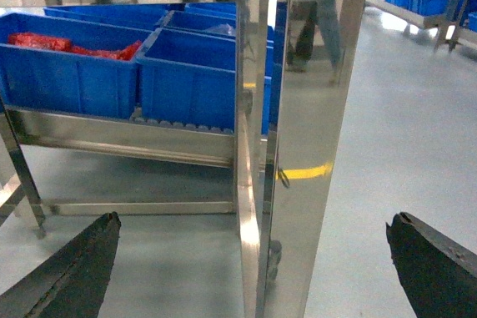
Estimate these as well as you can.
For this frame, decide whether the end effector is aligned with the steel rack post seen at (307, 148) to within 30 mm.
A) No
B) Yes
A

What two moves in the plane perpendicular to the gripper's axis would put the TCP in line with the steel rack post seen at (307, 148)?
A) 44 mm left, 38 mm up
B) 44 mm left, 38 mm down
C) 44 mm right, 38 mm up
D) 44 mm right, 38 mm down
D

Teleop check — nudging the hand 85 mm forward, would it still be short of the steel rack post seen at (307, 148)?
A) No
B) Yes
B

